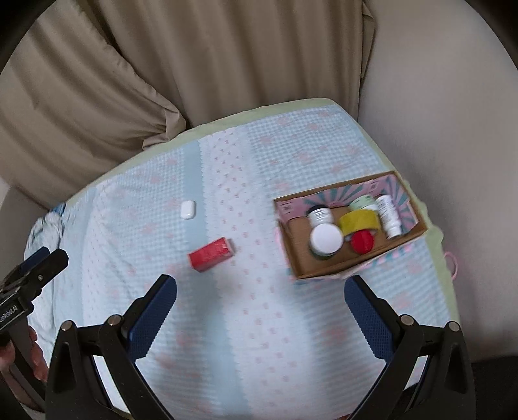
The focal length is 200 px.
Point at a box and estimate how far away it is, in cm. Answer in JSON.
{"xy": [292, 207], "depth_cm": 44.5}
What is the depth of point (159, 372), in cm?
35.6
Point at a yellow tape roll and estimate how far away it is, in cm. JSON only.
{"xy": [362, 219], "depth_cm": 37.0}
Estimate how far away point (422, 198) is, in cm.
57.3
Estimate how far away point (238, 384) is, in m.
0.33
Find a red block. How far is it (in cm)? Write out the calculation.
Position in the image: (214, 253)
Endpoints: (205, 245), (215, 265)
Apparent size = √((215 - 205)² + (265 - 245)²) = 22 px
True size ≈ 5.3 cm
Depth = focal length · true size / apparent size = 200 · 5.3 / 22 = 48.2 cm
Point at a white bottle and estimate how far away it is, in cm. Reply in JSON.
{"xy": [389, 216], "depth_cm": 39.6}
